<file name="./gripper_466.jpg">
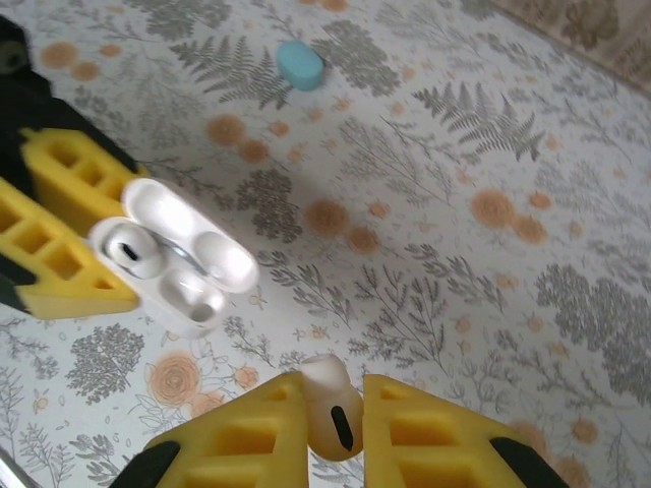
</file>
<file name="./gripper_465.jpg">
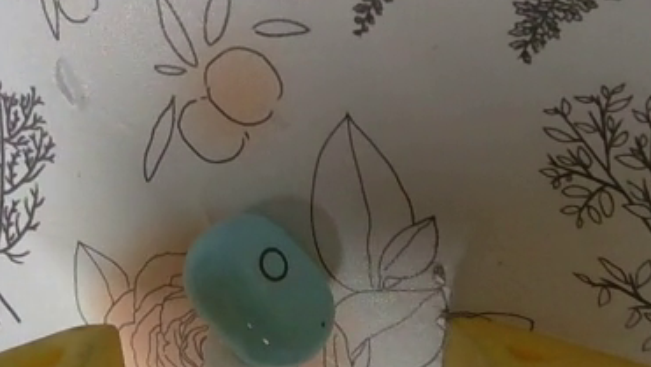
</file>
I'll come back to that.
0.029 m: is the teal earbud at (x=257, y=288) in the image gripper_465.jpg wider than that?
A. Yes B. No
B
